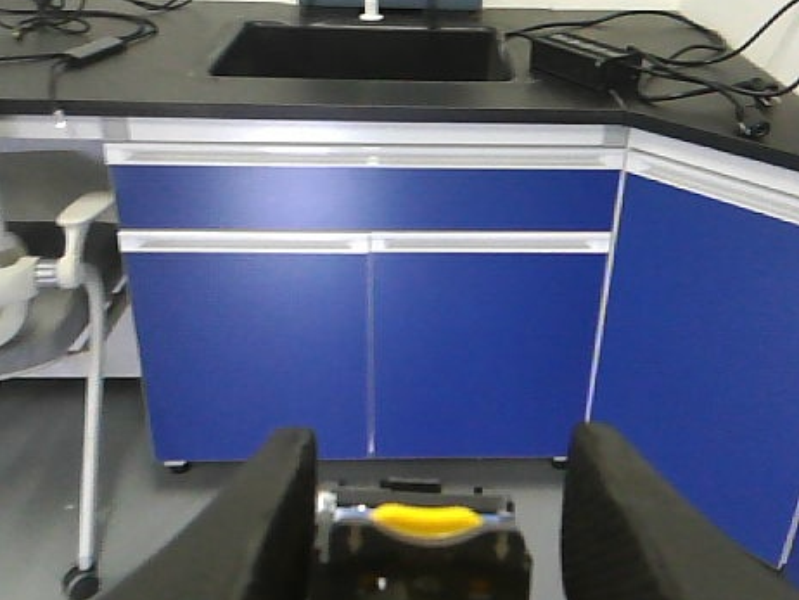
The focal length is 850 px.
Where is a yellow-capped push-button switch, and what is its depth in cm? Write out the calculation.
Position in the image: (415, 521)
Edge pixels: (372, 519), (479, 524)
Apparent size = √((479 - 372)² + (524 - 519)²) = 107 px
Actual size ≈ 1.3 cm
Distance from the camera = focal length · actual size / apparent size = 850 · 1.3 / 107 = 10.3 cm
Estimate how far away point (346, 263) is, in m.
1.419
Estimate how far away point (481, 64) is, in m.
1.756
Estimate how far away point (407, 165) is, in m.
1.340
